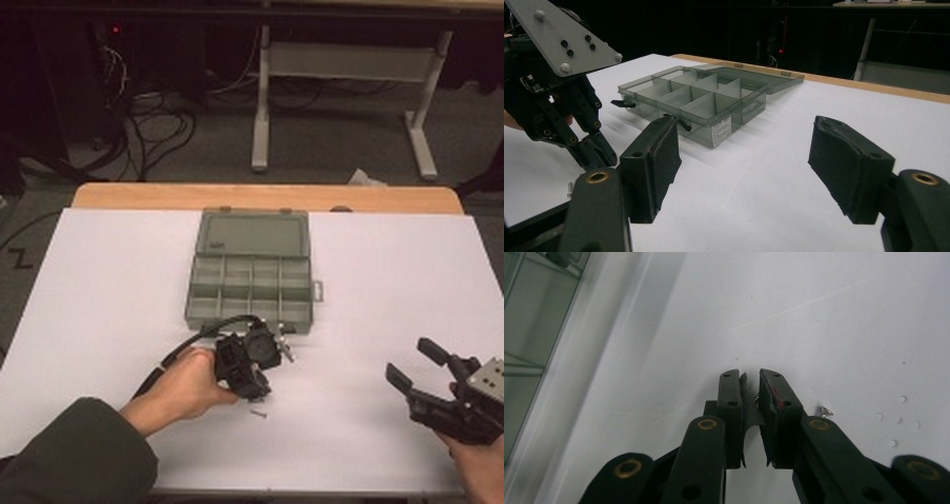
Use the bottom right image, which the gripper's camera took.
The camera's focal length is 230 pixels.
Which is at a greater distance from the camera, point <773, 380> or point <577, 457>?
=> point <577, 457>
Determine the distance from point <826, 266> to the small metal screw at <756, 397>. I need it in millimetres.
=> 75
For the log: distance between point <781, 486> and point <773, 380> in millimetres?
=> 59
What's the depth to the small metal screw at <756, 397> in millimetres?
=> 97
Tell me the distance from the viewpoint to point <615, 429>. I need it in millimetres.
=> 111
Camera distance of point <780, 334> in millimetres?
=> 112
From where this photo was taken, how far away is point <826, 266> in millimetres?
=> 113
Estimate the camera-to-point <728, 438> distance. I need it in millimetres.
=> 74
